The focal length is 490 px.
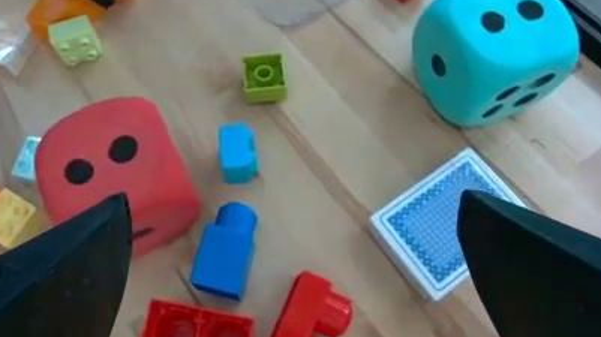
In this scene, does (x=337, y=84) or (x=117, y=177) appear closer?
(x=117, y=177)

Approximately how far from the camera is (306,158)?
0.367 m

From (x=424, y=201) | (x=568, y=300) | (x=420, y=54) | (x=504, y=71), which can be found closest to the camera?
(x=568, y=300)

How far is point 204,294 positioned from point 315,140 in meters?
0.137

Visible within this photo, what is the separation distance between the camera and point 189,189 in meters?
0.290

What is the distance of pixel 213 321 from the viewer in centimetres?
28.8

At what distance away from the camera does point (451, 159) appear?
34.9 cm

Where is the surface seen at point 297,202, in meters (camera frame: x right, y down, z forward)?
(-0.003, 0.024, 0.354)

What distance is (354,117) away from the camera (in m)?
0.381

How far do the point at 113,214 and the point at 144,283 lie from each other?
257mm

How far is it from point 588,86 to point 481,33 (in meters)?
0.138

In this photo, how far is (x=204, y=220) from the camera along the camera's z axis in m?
0.346

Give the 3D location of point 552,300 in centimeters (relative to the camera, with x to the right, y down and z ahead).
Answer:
(4.0, 2.1, 8.3)

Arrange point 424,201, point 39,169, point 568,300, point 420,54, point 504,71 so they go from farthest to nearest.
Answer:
point 420,54 > point 424,201 > point 504,71 > point 39,169 > point 568,300

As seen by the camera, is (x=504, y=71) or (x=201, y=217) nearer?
(x=504, y=71)

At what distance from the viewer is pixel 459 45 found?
32.0cm

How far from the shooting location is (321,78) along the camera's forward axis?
39.3 cm

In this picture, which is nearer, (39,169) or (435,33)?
(39,169)

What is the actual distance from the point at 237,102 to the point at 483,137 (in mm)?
189

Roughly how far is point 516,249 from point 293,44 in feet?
1.112

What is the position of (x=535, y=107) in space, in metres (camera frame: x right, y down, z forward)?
(0.181, -0.048, 0.389)

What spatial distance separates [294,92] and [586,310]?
32.6 cm

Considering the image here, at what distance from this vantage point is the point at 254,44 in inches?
15.91
